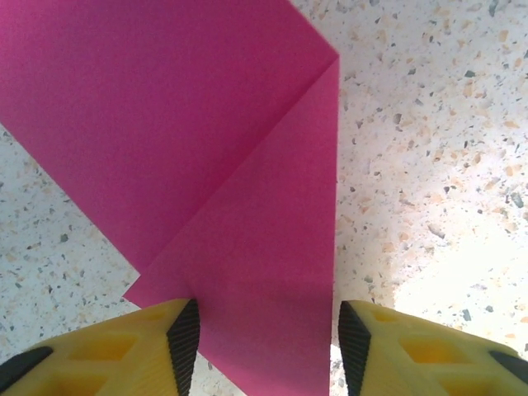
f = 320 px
Would you say the paper located at (180, 117) is less than 3 centimeters from the gripper's fingertips? (yes/no) Answer: no
